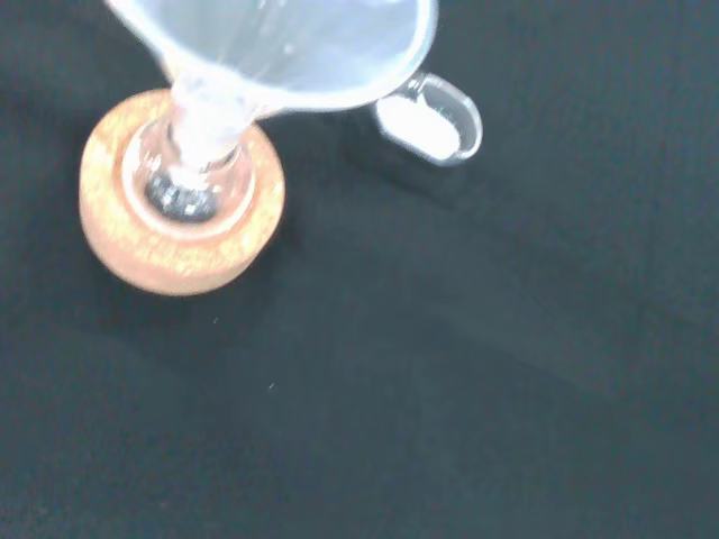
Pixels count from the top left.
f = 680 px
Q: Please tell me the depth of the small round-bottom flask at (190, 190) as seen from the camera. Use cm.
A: It's about 26.0 cm away.
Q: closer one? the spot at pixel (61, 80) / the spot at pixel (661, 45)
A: It looks like the spot at pixel (61, 80) is nearer.
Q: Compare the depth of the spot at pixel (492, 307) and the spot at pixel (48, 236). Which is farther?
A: The spot at pixel (492, 307) is the more distant one.
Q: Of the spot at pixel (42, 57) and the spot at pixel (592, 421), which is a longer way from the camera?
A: The spot at pixel (592, 421) is the farther one.
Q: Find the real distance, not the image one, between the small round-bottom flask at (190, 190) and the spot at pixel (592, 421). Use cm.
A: Somewhere around 23.1 cm.
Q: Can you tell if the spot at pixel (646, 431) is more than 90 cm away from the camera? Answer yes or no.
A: no
